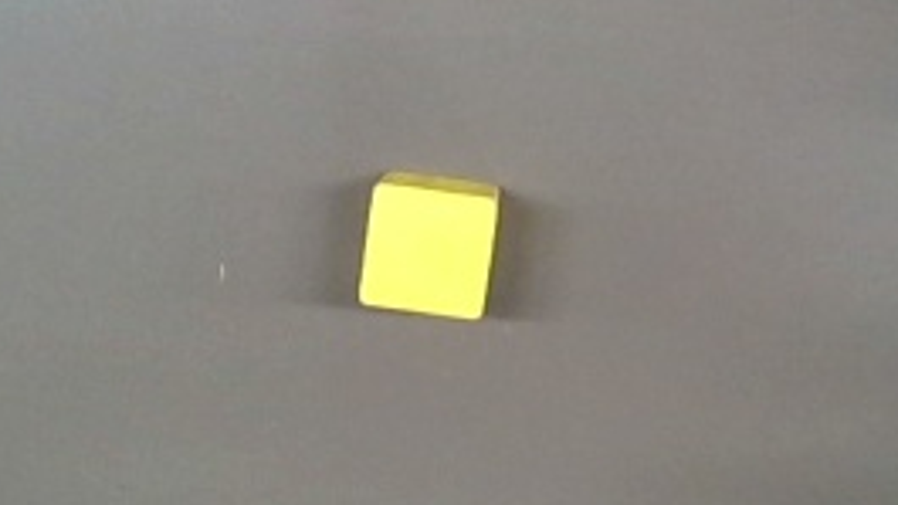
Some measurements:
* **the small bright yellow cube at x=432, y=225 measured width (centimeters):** 5.1
